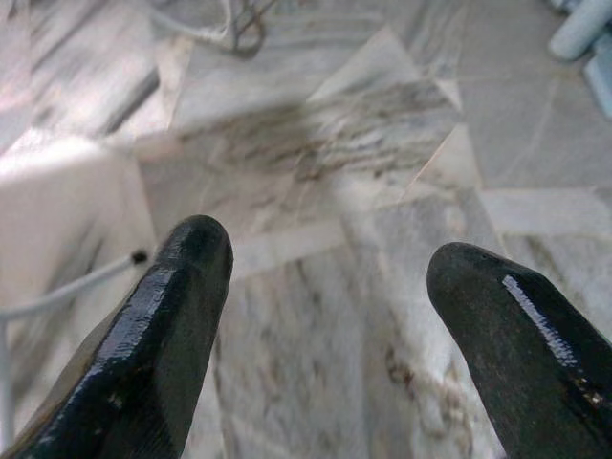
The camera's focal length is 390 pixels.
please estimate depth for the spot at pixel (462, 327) 8.8 centimetres.
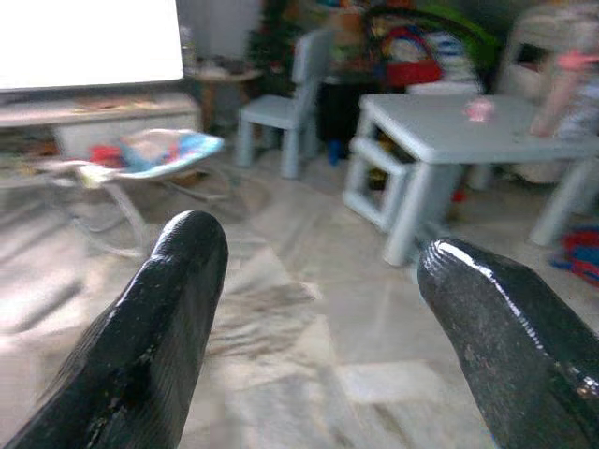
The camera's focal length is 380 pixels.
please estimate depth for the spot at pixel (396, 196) 132.6 centimetres.
